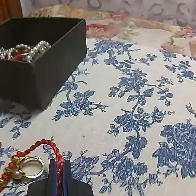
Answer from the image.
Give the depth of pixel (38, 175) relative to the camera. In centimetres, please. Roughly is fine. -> Approximately 14 cm.
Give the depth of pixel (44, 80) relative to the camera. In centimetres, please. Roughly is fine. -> Approximately 18 cm.
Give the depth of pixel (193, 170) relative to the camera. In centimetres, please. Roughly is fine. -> Approximately 14 cm.
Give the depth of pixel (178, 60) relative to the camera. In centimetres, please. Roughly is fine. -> Approximately 28 cm.
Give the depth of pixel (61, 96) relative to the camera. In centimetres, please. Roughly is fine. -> Approximately 21 cm.
